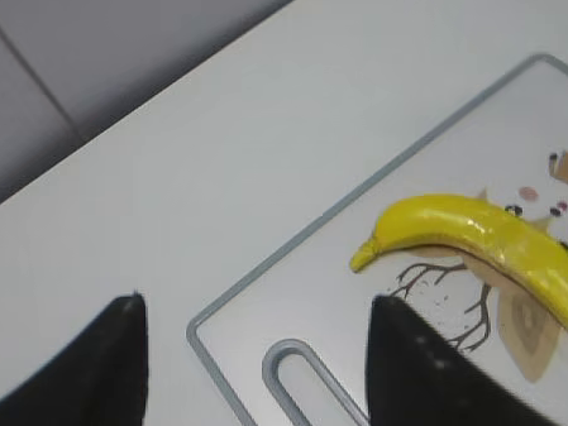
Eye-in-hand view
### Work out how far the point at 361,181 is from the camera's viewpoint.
The distance from the camera to the point at 361,181 comes out to 50.0 cm.

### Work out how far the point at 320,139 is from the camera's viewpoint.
The distance from the camera to the point at 320,139 comes out to 53.0 cm.

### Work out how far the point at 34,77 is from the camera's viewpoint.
The distance from the camera to the point at 34,77 comes out to 54.2 cm.

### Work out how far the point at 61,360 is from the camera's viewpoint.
The distance from the camera to the point at 61,360 comes out to 9.1 cm.

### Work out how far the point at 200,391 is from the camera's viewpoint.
The distance from the camera to the point at 200,391 comes out to 45.4 cm.

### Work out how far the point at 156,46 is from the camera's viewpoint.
The distance from the camera to the point at 156,46 comes out to 59.7 cm.

